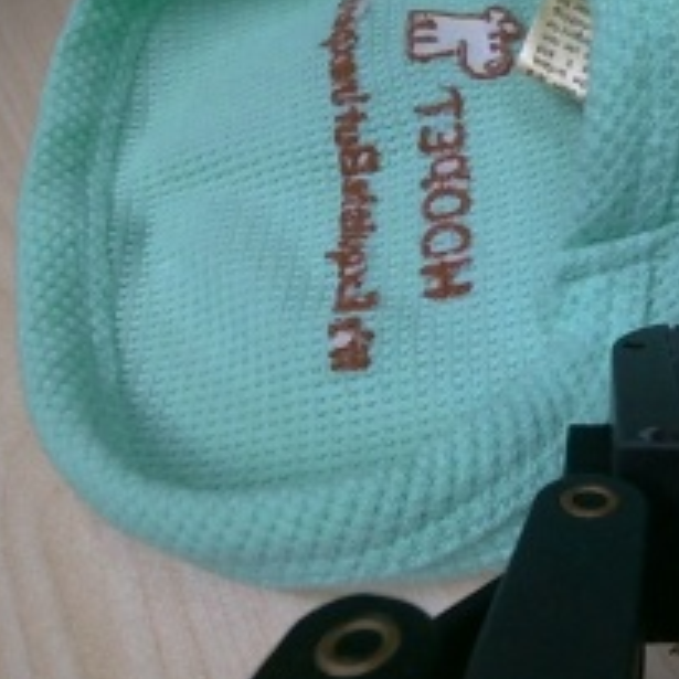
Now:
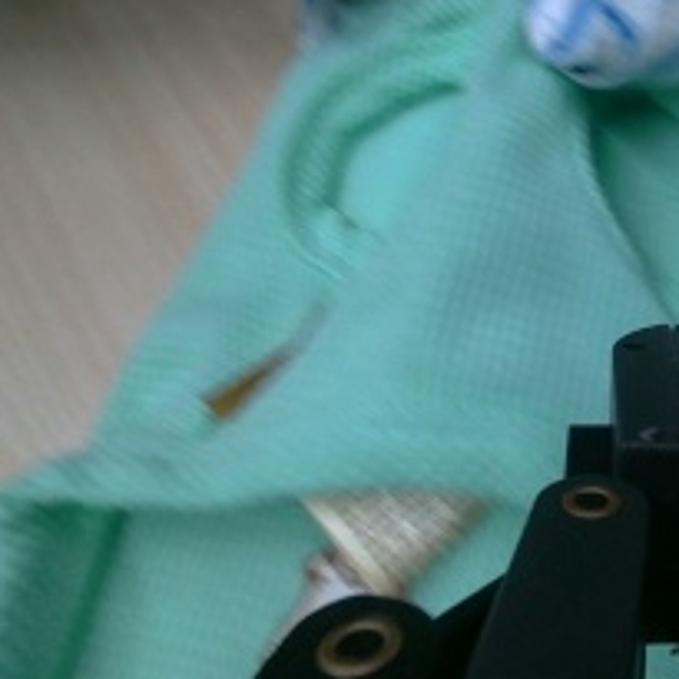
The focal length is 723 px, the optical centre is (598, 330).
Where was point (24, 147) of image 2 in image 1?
out of view
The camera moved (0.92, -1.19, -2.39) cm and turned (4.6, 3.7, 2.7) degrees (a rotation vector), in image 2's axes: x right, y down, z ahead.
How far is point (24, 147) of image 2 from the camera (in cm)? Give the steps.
Match in image 1: out of view, so can't triangulate
Depth by eye ≈ 19.9 cm
